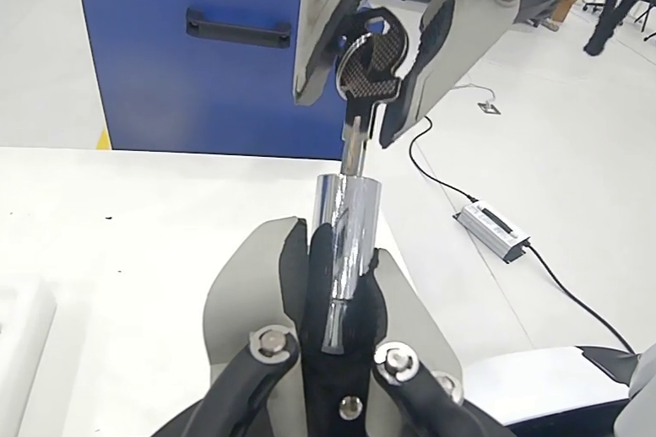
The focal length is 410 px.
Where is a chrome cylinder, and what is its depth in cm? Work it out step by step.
Pixel: (346, 202)
Endpoints: (330, 353), (350, 175)
Apparent span = sqrt((350 - 330)^2 + (353 - 175)^2) = 179 px
Physical span ≈ 4.9 cm
Depth = focal length * physical span / apparent span = 410 * 4.9 / 179 = 11.2 cm
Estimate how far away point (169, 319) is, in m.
0.41
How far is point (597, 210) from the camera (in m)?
1.97
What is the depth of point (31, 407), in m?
0.33
